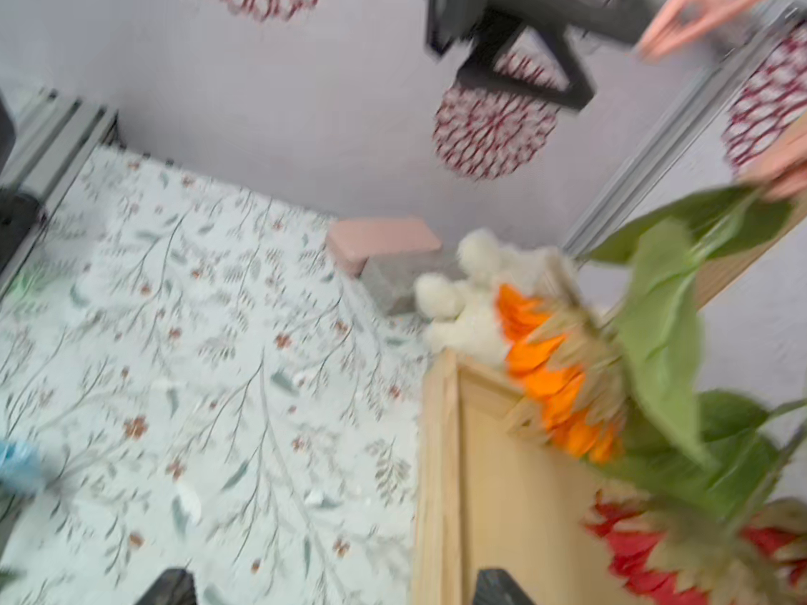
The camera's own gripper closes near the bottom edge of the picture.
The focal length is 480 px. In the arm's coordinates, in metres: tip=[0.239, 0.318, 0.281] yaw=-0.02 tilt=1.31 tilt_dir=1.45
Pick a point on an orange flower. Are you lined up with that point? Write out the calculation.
Orange flower: pixel (565, 365)
Going straight down, the gripper lands: below the picture
Offset right in the picture ≈ 0.108 m
Offset up in the picture ≈ 0.105 m
Picture right, in the arm's axes = (cos(yaw), sin(yaw)) = (cos(-0.02), sin(-0.02)) = (1.000, -0.020)
Picture up, in the arm's axes = (-sin(yaw), cos(yaw)) = (0.020, 1.000)
Move = offset right × picture right + offset up × picture up = 0.108 × (1.000, -0.020) + 0.105 × (0.020, 1.000) = (0.110, 0.103) m
Goal = tip + move = (0.239, 0.318) + (0.110, 0.103) = (0.349, 0.421) m
Distance to move = √(0.110² + 0.103²) = 0.151 m
Lined up (within 0.02 m)? 0.151 ≥ 0.02, so no
